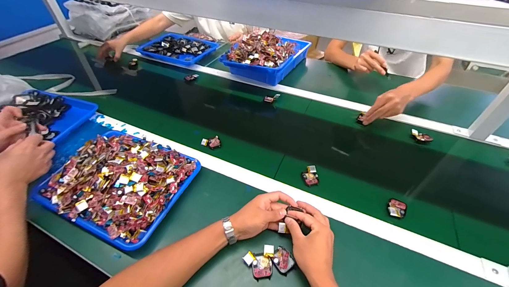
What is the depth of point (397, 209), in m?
0.521
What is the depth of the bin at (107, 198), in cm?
54.8
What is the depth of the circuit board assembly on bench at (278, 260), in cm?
45.2
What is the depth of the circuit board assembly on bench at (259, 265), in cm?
44.3
